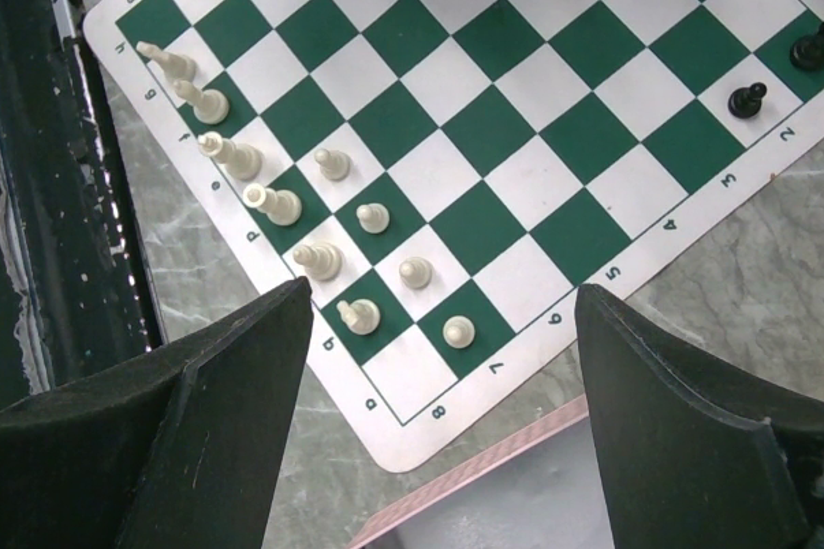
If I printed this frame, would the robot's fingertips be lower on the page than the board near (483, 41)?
Yes.
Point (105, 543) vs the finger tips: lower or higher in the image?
Point (105, 543) is lower in the image.
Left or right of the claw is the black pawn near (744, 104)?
Hmm, right.
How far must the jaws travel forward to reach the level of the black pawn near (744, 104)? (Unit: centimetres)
Close to 15cm.
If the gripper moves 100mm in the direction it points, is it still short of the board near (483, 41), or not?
yes
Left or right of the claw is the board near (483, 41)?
Looks like right.
